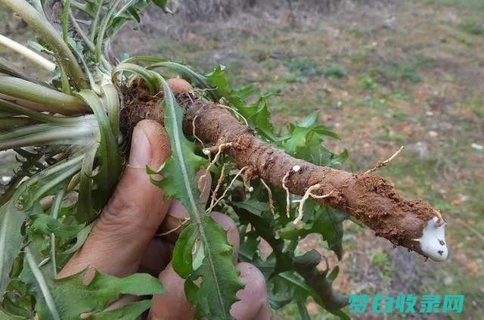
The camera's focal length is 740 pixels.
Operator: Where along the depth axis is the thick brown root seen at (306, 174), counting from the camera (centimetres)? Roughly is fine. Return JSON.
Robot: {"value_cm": 35}
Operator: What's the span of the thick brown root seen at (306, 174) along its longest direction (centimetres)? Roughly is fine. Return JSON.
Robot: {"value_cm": 16}
